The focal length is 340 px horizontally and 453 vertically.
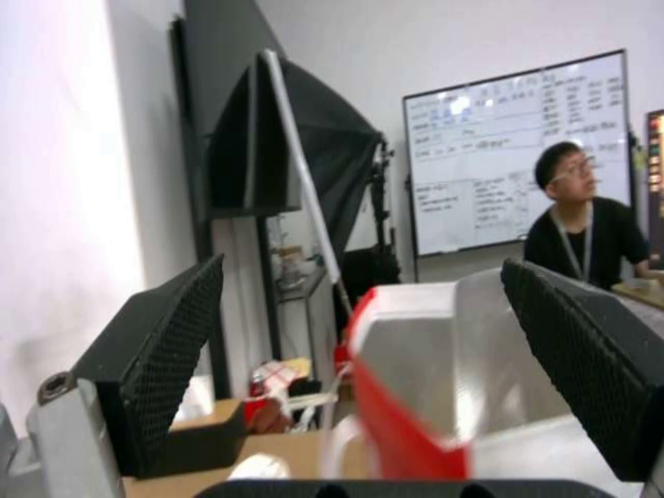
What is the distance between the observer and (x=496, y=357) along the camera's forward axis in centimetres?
39.5

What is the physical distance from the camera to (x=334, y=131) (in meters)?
1.269

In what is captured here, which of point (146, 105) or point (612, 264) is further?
point (612, 264)

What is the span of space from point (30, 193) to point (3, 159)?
0.284 feet

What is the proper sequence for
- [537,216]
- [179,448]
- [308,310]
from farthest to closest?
[537,216] → [308,310] → [179,448]

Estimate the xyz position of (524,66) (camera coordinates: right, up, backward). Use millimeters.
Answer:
(1350, 976, -2334)

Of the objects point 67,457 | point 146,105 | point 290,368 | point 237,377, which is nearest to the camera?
point 67,457

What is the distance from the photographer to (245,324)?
120.3 cm

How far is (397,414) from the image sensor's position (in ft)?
0.654

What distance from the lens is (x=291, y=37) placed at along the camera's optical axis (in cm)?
253.2

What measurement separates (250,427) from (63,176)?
69.4cm

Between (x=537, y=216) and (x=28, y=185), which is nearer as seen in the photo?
(x=28, y=185)

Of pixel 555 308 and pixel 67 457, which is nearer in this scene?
pixel 67 457

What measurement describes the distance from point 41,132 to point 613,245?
213.4 cm

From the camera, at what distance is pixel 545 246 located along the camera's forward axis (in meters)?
1.631

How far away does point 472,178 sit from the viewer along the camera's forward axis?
2.321 metres

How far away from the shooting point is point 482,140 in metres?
2.299

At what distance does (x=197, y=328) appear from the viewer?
0.098 metres

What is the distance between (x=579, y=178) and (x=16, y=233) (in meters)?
1.947

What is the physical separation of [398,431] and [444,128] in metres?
2.356

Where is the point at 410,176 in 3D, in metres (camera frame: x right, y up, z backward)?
(0.549, 0.399, -2.368)

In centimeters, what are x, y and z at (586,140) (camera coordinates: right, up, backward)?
(169.8, 55.7, -221.5)

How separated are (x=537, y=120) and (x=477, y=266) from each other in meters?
0.866
